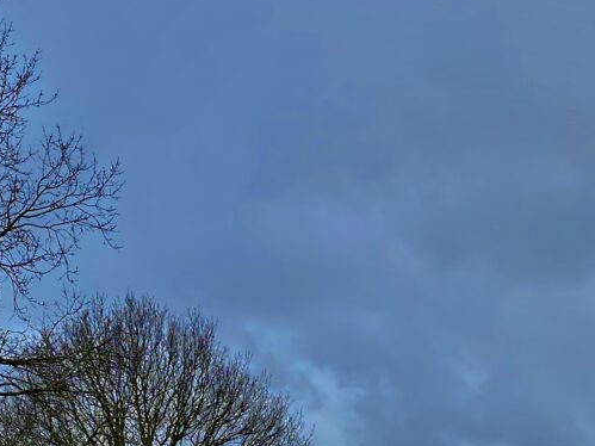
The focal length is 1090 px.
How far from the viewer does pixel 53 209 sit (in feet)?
68.4

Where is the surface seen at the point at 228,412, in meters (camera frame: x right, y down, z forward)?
(-3.03, 8.18, 46.57)

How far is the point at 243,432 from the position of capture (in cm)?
4680

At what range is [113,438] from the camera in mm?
43985

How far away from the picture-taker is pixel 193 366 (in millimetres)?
46860

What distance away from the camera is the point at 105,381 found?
41429 millimetres

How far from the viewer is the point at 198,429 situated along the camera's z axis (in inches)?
1814

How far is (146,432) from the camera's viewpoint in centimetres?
4511

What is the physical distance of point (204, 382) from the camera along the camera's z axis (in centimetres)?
4677

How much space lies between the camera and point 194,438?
46060 millimetres
